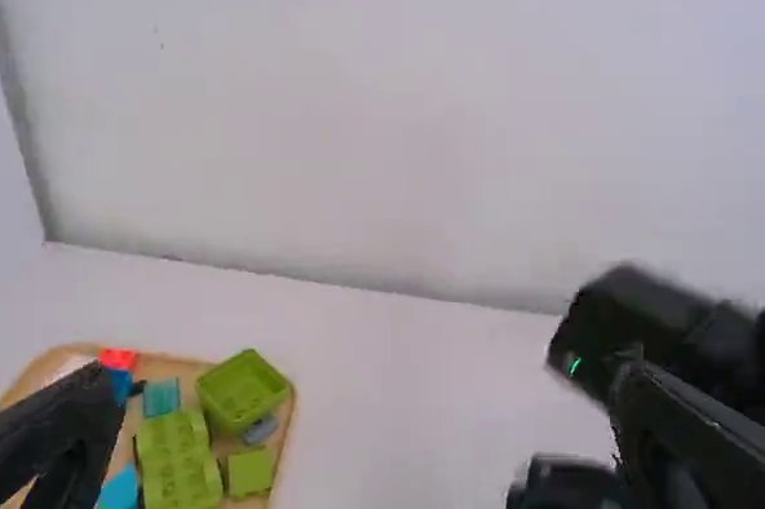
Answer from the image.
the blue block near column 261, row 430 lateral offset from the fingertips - left by 9.1 cm
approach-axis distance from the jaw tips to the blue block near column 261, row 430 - 24.3 cm
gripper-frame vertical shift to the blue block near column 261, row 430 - down by 30.6 cm
